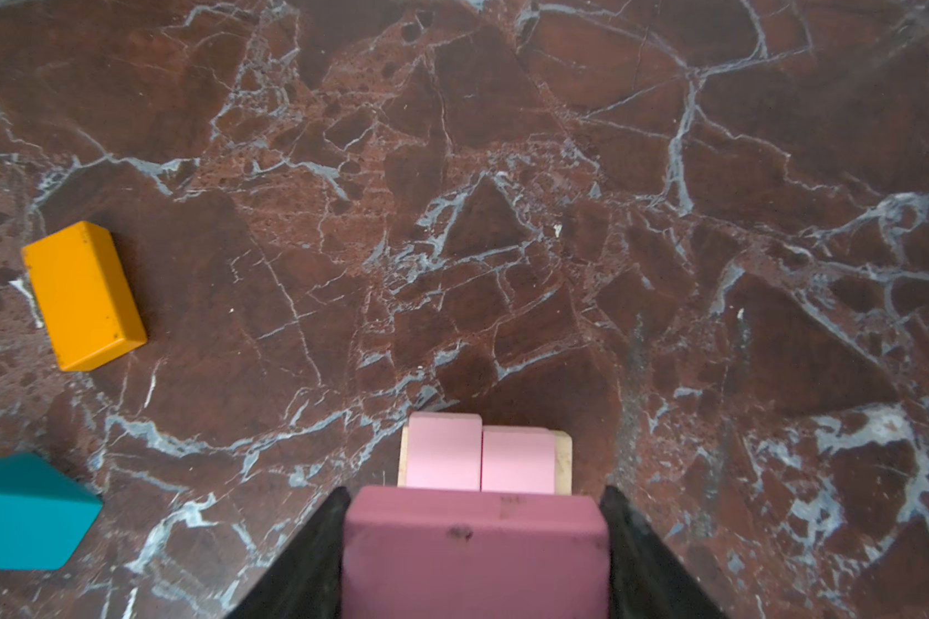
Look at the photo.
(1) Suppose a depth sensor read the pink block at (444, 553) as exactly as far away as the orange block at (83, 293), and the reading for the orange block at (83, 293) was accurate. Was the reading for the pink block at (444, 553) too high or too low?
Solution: too high
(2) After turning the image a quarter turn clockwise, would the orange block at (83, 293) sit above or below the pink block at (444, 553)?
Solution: above
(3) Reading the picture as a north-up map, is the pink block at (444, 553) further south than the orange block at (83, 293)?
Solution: yes
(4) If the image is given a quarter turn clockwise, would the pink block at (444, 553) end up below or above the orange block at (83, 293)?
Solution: below
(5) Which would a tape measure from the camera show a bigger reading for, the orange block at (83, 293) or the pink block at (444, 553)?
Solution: the orange block
